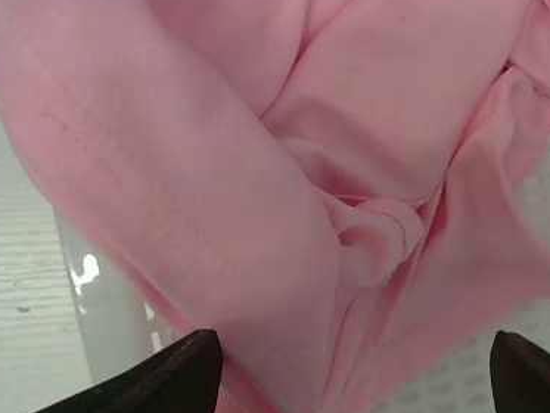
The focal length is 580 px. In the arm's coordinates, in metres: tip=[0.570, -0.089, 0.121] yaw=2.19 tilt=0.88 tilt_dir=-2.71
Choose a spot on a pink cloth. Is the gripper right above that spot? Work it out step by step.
Pink cloth: pixel (291, 109)
Going straight down, the gripper lands at: (339, 334)
Offset right in the image ≈ -0.008 m
Offset up in the image ≈ 0.076 m
Image right, in the arm's axes = (cos(yaw), sin(yaw)) = (cos(2.19), sin(2.19)) = (-0.580, 0.814)
Image up, in the arm's axes = (-sin(yaw), cos(yaw)) = (-0.814, -0.580)
Move = offset right · image right + offset up · image up = -0.008 · (-0.580, 0.814) + 0.076 · (-0.814, -0.580) = (-0.057, -0.051) m
New position = tip + move = (0.570, -0.089) + (-0.057, -0.051) = (0.513, -0.140) m
Length of the move = √((-0.057)² + (-0.051)²) = 0.076 m
Lined up (within 0.02 m)? 0.076 ≥ 0.02, so no
